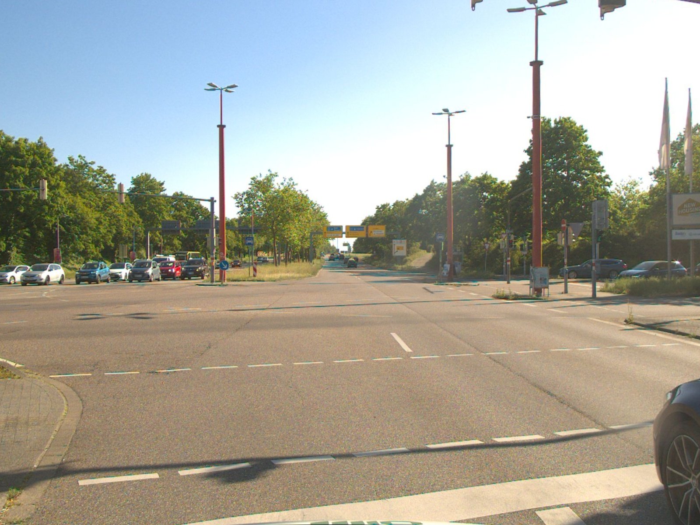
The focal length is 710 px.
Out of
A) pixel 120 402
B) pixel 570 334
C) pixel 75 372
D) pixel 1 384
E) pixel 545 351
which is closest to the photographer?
pixel 120 402

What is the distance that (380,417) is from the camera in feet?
23.6

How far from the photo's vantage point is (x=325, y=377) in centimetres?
964

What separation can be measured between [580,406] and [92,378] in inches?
246

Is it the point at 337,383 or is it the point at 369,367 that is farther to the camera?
the point at 369,367

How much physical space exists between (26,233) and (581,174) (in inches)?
2061

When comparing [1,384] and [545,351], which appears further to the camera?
[545,351]

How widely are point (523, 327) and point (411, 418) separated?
1035 cm

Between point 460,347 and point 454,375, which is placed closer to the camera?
point 454,375

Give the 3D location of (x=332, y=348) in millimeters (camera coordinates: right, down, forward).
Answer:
(-317, 1472, 12760)

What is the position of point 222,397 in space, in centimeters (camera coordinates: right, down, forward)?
(-147, 149, 811)

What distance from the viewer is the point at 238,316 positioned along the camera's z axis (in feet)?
63.7

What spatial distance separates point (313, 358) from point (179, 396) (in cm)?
344

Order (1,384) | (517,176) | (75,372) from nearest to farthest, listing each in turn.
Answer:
(1,384) → (75,372) → (517,176)

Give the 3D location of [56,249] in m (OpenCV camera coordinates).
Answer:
(-29.37, -1.26, 69.88)

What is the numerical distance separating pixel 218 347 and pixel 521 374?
5.44 meters

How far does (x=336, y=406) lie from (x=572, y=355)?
5.76 metres

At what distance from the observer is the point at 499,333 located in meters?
15.4

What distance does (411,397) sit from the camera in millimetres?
8228

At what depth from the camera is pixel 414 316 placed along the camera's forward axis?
65.4 ft

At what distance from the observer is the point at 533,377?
9.73 m

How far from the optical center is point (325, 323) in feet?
56.5

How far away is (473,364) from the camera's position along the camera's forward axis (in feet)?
36.1
